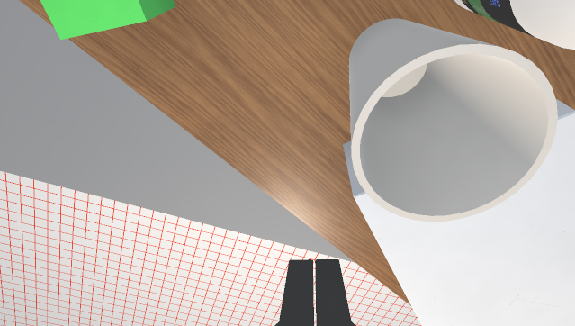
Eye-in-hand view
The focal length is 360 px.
Looking through the camera, the cup @ (x=444, y=121) is about 17.9 centimetres away.
From the look of it, the box @ (x=499, y=258) is 21.3 centimetres from the camera.
Going straight from the box @ (x=499, y=258) to the cup @ (x=444, y=121) covers 9.8 centimetres.
The camera's distance to the point at (x=542, y=303) is greater than its distance to the point at (x=369, y=136) by 6.3 centimetres.
